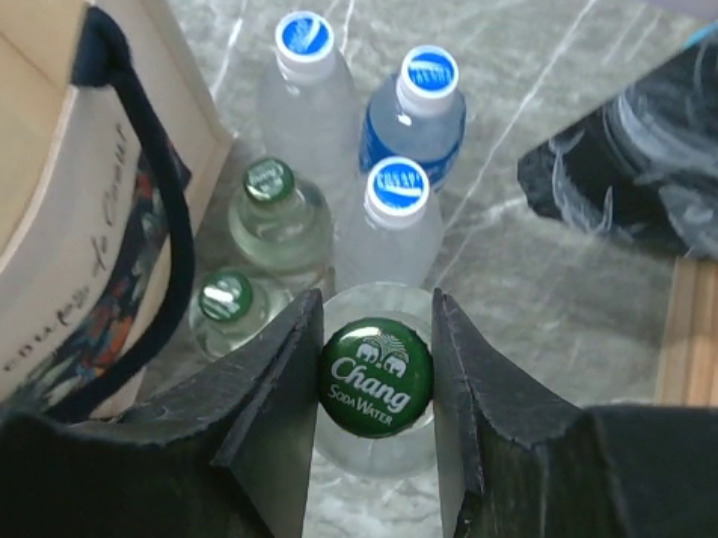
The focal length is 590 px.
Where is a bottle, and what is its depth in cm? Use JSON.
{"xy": [414, 122], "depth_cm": 32.8}
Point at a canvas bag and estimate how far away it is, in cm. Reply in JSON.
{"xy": [49, 180], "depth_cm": 21.5}
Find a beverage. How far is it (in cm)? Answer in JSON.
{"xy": [311, 107], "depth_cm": 34.0}
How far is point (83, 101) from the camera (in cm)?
23.5
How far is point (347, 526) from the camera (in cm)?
8.8
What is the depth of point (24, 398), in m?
0.305
